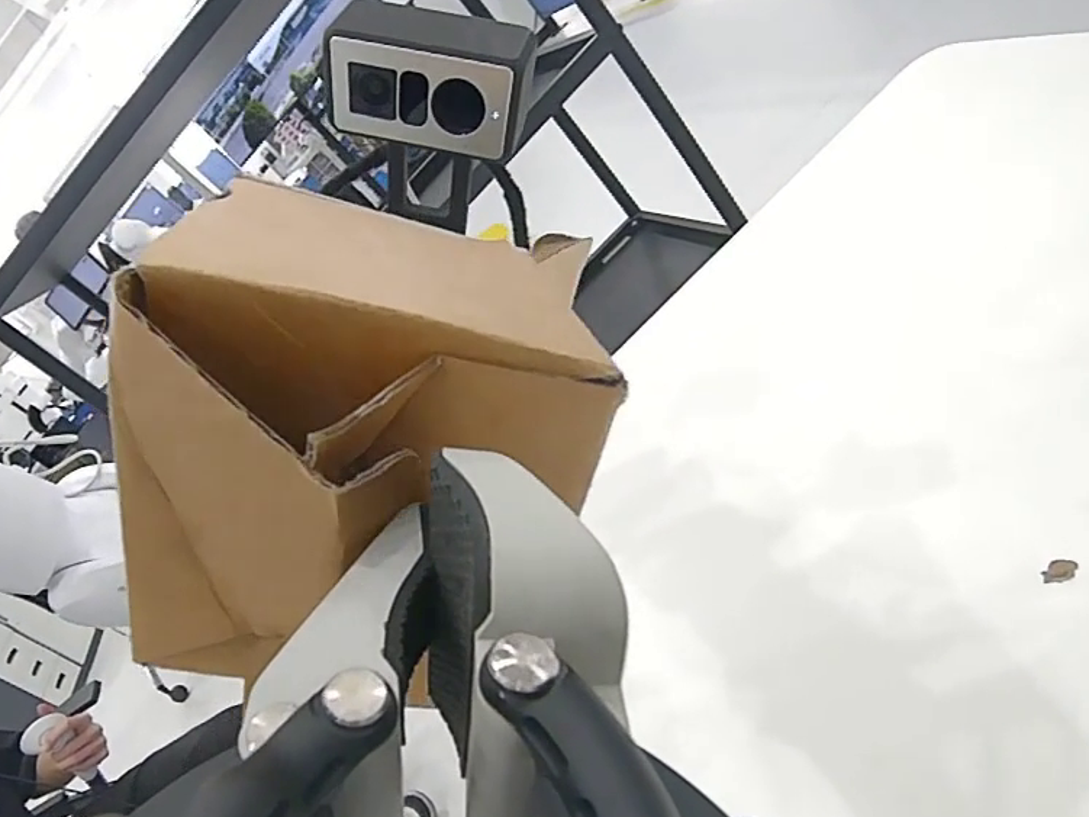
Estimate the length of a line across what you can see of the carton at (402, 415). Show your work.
Real size ≈ 9.2 cm
Edge pixels: (115, 443), (623, 395)
Size in pixels = √((623 − 115)² + (443 − 395)²) = 510 px
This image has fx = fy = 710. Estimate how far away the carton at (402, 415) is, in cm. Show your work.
Depth = focal length × real size / size in pixels = 710 × 9.2 / 510 = 12.8 cm
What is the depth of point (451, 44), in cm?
21.7
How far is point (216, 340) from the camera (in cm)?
12.1
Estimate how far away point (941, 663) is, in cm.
30.5
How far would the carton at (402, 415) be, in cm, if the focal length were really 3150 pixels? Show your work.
Depth = focal length × real size / size in pixels = 3150 × 9.2 / 510 = 56.8 cm
